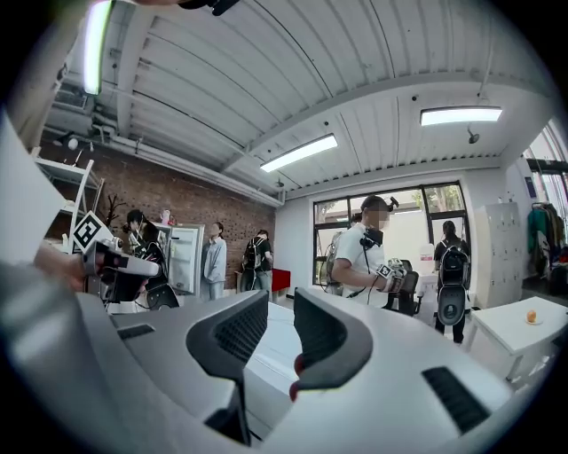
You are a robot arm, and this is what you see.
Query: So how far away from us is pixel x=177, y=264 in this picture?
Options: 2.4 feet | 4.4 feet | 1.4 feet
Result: 4.4 feet
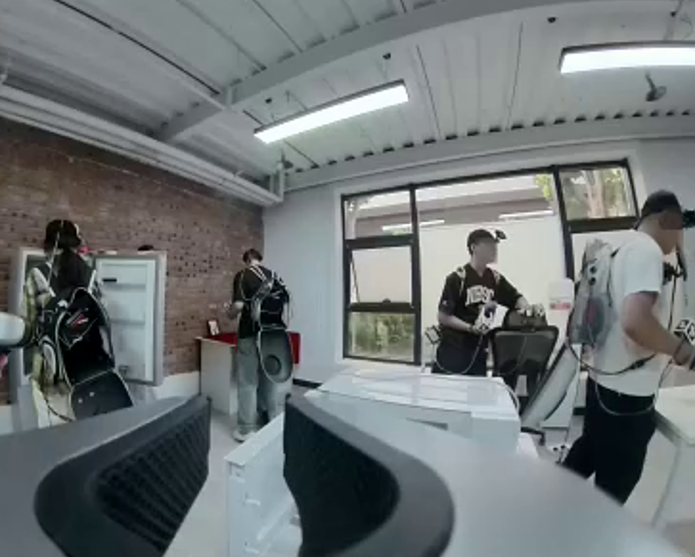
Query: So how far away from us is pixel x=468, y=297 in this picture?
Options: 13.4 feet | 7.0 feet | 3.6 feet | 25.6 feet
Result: 7.0 feet
